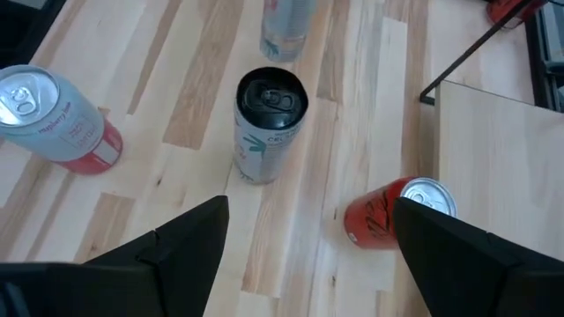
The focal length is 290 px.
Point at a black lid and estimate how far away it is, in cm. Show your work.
Position in the image: (273, 102)
Opposite edges: (236, 98), (307, 98)
Span in the image = 307 − 236 = 71 px
Physical span ≈ 5.3 cm
Distance from the camera = focal length × physical span ÷ span in the image = 290 × 5.3 ÷ 71 = 21.6 cm
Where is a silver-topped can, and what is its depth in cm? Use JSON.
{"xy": [286, 14], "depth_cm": 31.7}
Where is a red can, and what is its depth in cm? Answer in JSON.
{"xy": [368, 219], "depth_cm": 28.1}
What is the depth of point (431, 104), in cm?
42.8
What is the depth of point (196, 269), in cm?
7.7
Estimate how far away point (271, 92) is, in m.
0.216
